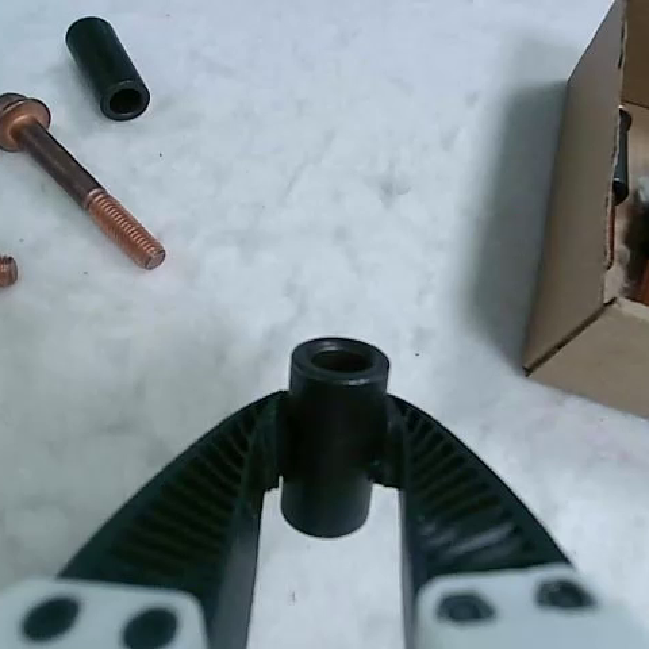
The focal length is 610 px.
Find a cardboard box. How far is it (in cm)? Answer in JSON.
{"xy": [579, 257], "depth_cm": 18.4}
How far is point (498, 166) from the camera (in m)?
0.236
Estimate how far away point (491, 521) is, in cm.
9.3
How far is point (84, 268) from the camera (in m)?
0.197
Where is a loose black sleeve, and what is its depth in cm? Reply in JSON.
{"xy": [107, 68], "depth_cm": 21.0}
